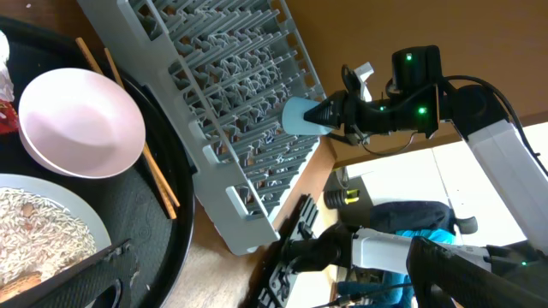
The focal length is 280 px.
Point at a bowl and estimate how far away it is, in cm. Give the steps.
Position in the image: (80, 116)
Opposite edges: (82, 69), (82, 177)
Apparent span = 177 - 69 = 108 px
True span ≈ 11.6 cm
Distance from the camera = focal length * true span / apparent span = 280 * 11.6 / 108 = 30.1 cm
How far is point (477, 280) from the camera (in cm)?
6.5
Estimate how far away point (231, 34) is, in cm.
61.6
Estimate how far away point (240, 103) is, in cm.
57.3
